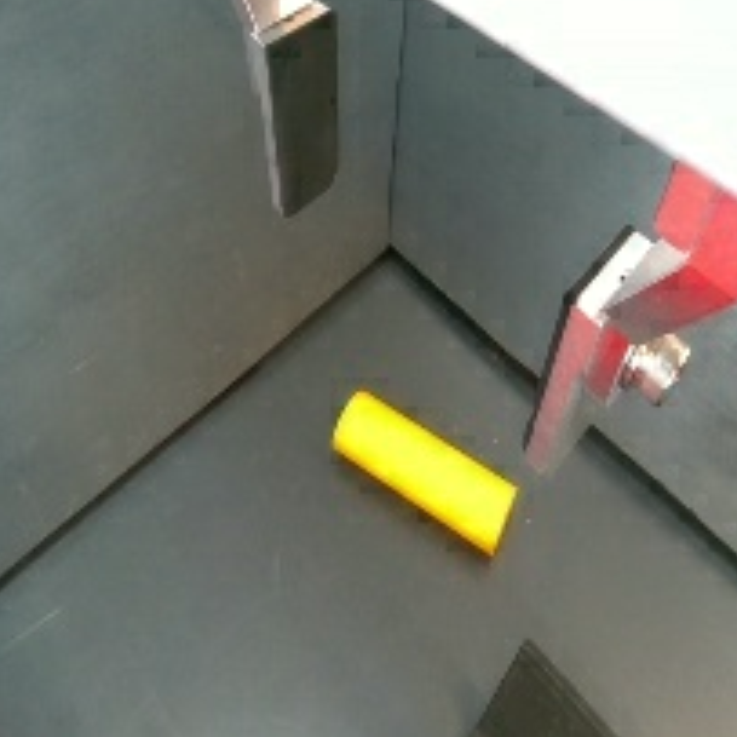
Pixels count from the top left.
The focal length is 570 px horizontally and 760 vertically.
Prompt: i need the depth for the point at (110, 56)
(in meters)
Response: 0.317

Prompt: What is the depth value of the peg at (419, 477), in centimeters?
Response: 30.3

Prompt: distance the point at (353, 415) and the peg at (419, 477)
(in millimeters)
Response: 46

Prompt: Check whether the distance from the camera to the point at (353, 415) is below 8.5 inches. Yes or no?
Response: No

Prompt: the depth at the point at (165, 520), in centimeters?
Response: 31.5

